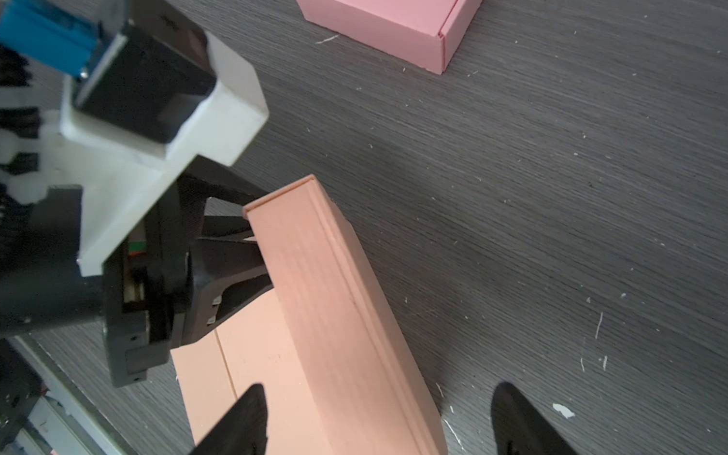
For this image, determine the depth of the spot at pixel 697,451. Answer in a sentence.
Seen from the camera, the spot at pixel 697,451 lies at a depth of 18.7 cm.
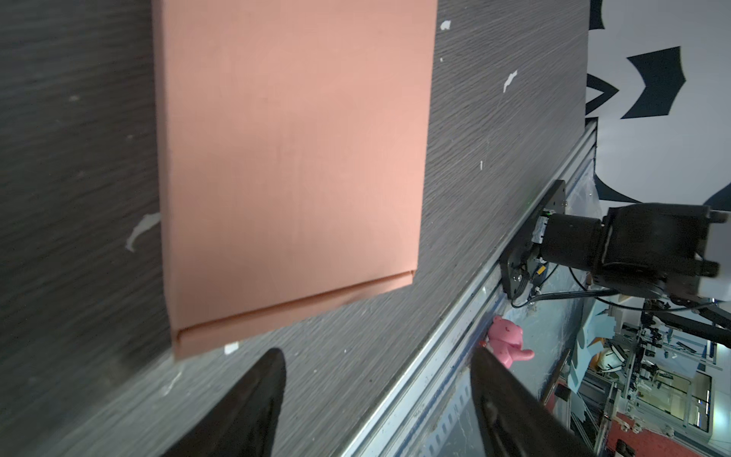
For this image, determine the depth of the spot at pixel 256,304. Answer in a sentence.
Seen from the camera, the spot at pixel 256,304 lies at a depth of 8.4 cm.
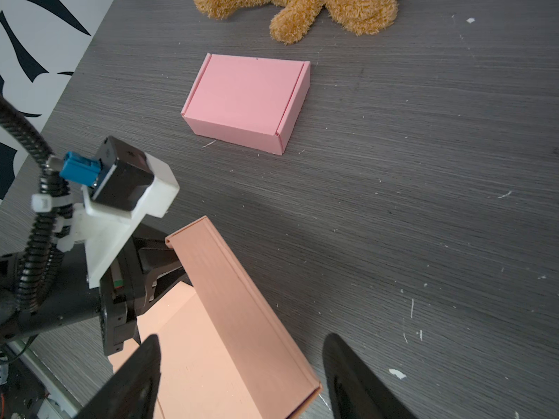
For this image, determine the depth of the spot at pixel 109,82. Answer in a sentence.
Seen from the camera, the spot at pixel 109,82 lies at a depth of 43.7 cm.
